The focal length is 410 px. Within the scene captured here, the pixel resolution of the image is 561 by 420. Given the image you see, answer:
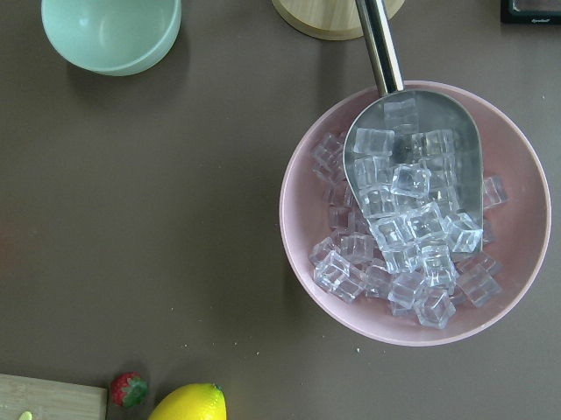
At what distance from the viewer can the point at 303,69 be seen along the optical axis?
417 mm

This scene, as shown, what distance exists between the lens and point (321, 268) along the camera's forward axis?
0.336 metres

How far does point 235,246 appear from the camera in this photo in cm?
41.2

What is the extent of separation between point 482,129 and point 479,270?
11.3 centimetres

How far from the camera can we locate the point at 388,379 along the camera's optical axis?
15.41 inches

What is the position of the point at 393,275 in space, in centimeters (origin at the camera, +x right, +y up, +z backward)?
(9.0, -5.4, -32.7)

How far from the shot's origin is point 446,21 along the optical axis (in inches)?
16.03

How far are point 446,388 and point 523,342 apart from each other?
0.085m

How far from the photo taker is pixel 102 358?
416 mm

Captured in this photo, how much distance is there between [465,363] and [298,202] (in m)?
0.227

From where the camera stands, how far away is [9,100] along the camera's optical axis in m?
0.443

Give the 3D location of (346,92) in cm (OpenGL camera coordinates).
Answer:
(6.6, 11.9, -41.2)

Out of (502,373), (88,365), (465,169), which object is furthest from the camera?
(88,365)

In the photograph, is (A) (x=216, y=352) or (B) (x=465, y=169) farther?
(A) (x=216, y=352)

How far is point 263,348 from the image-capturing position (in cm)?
40.3

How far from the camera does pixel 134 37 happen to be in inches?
16.84

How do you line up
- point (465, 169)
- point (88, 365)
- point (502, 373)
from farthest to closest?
point (88, 365), point (502, 373), point (465, 169)

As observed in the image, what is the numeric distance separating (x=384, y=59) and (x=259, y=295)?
0.247m

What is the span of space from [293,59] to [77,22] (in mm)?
223

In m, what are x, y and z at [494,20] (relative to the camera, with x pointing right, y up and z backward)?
(0.213, 0.188, -0.403)

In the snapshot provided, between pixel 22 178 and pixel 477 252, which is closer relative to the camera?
pixel 477 252

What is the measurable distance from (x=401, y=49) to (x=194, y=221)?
0.274m

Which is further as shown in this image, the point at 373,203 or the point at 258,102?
the point at 258,102
